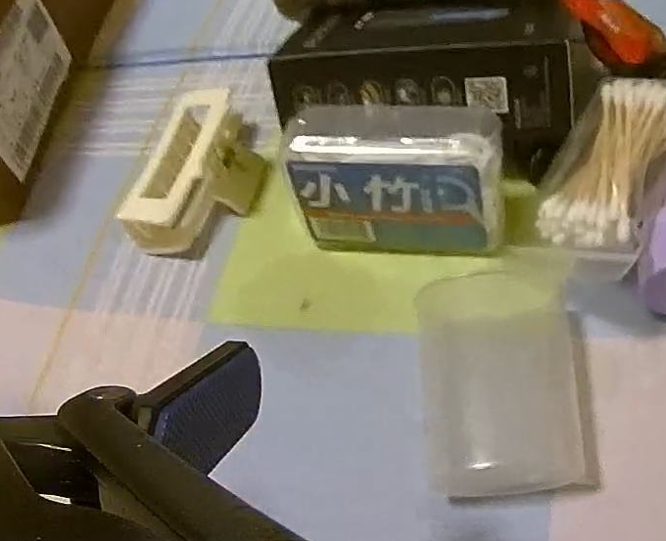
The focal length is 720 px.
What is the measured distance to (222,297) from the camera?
317mm

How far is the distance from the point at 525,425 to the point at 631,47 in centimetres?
16.4

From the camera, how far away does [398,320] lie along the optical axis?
28.9cm

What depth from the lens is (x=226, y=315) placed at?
311 mm

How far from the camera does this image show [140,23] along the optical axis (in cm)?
46.4

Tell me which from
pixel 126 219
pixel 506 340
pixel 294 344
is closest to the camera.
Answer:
pixel 506 340

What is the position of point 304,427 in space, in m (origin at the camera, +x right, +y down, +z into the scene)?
(-0.012, 0.059, 0.273)

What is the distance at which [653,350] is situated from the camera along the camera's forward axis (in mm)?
250

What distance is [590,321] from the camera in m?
0.26

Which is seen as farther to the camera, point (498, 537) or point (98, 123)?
point (98, 123)

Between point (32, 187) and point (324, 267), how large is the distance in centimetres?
19.4

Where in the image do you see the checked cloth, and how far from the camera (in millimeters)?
(341, 436), 266 millimeters

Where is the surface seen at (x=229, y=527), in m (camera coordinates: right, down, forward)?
(-0.011, 0.025, 0.070)

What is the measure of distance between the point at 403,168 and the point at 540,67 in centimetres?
6.8

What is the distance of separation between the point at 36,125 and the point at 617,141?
12.24 inches

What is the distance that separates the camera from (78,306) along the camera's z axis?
33.6cm

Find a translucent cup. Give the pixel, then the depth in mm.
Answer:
[499,383], 260 mm

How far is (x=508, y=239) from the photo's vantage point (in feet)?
0.97

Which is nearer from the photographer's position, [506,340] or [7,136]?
[506,340]
